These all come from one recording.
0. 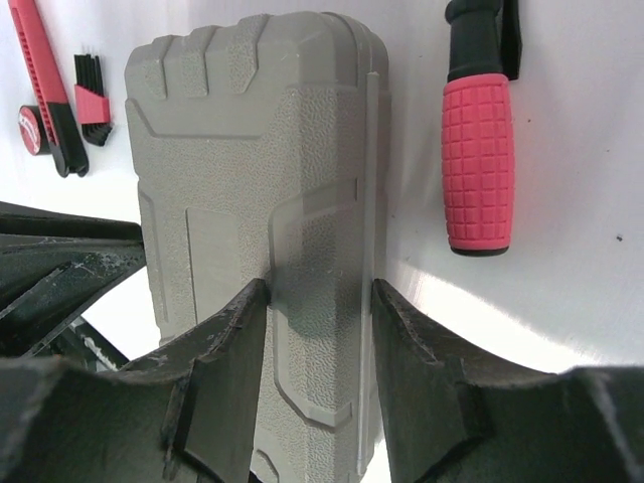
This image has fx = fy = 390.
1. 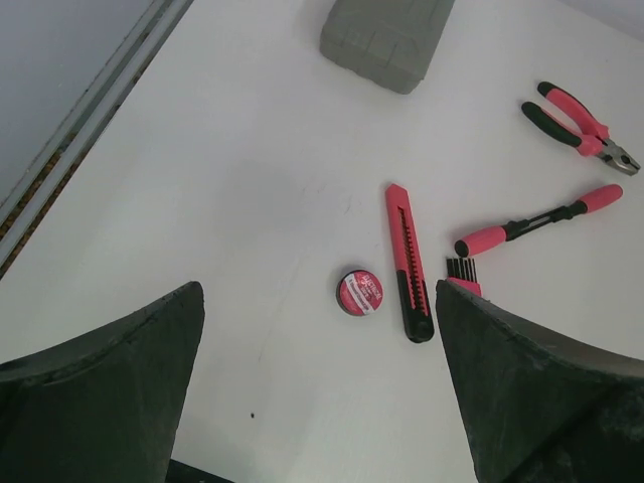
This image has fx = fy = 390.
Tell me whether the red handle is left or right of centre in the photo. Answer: right
